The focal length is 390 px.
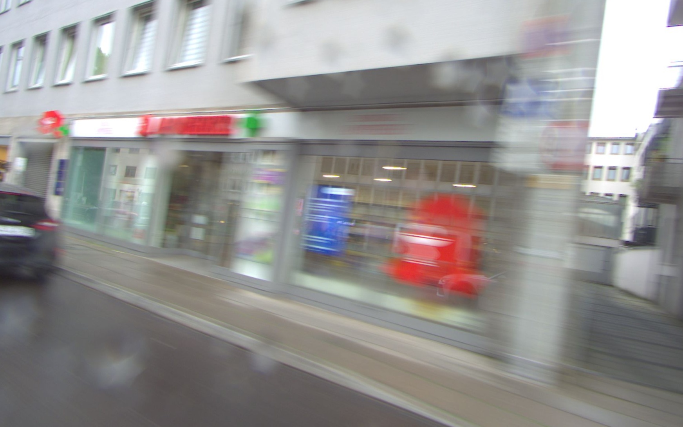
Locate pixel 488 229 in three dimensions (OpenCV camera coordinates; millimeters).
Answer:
(4350, 462, 11402)

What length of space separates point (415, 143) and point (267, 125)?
3.16 metres

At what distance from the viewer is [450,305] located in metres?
6.52

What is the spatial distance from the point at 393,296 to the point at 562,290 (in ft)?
7.91

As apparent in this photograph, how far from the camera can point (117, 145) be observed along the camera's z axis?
34.8 feet

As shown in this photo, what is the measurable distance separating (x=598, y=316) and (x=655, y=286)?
7030 mm

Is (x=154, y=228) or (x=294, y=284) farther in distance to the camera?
(x=154, y=228)

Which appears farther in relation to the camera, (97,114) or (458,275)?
(97,114)

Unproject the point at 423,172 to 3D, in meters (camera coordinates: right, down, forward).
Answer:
(1.97, -0.96, 9.34)

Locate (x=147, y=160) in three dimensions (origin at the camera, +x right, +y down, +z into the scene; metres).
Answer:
(-5.00, -1.32, 10.10)

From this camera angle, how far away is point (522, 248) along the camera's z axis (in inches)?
198

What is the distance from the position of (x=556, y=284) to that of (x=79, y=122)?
13133mm

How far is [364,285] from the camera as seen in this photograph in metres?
6.52

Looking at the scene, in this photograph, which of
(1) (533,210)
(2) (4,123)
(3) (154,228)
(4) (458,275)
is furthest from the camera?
(2) (4,123)

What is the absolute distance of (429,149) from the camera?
232 inches

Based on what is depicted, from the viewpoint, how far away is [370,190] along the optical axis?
43.6ft

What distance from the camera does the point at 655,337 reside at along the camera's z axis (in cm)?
823

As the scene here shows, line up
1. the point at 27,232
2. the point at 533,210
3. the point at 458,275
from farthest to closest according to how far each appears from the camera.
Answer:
the point at 27,232 → the point at 458,275 → the point at 533,210

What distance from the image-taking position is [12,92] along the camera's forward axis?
49.8ft

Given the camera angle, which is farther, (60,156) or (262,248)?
(60,156)

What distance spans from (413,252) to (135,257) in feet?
23.4

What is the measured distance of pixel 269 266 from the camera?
692cm

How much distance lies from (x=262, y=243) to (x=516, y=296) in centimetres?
445
